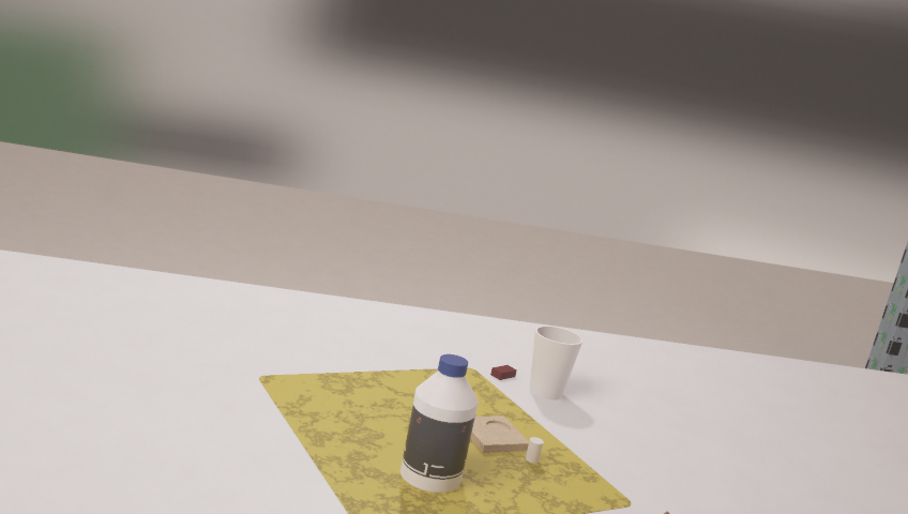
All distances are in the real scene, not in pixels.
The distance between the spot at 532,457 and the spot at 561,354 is 20 centimetres.
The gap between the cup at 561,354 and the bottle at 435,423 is 26 centimetres.
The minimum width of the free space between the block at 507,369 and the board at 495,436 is 14 centimetres.
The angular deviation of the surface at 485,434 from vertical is 88 degrees.
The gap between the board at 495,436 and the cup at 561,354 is 12 centimetres.
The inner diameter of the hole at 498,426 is 3 centimetres.
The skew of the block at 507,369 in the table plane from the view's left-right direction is 43 degrees.
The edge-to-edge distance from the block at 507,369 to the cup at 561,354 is 3 centimetres.
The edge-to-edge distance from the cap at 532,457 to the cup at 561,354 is 18 centimetres.
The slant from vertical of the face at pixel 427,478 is 1 degree.
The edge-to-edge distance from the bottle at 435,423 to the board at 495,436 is 6 centimetres.
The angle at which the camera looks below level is 15 degrees.
